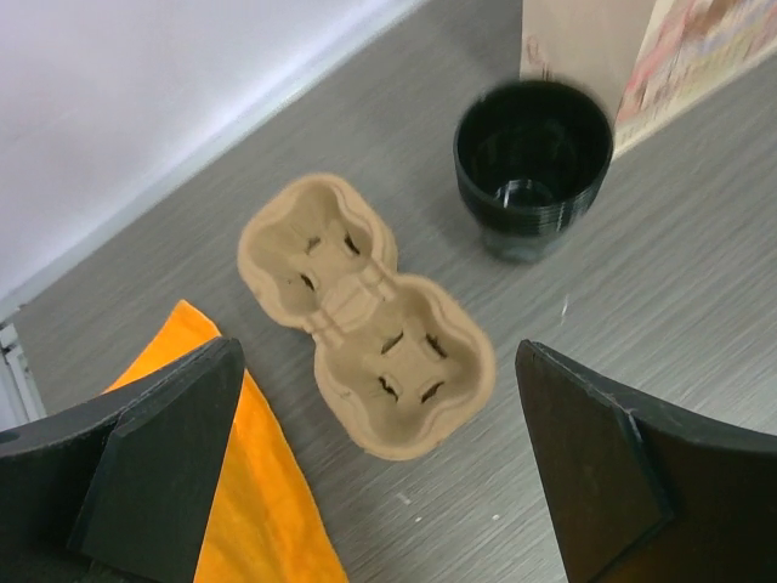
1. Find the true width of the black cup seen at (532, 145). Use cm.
9.3
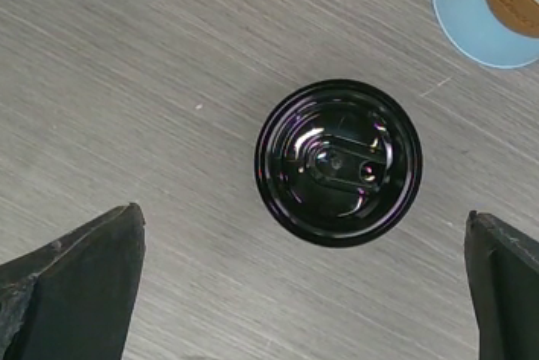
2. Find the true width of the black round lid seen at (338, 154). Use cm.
9.1
